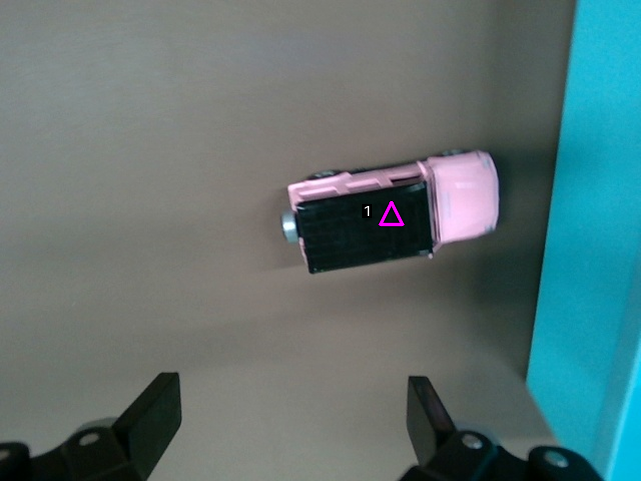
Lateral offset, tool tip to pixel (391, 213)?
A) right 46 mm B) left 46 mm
A
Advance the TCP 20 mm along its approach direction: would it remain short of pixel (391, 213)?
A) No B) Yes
B
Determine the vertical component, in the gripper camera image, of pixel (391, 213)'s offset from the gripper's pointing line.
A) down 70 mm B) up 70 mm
B
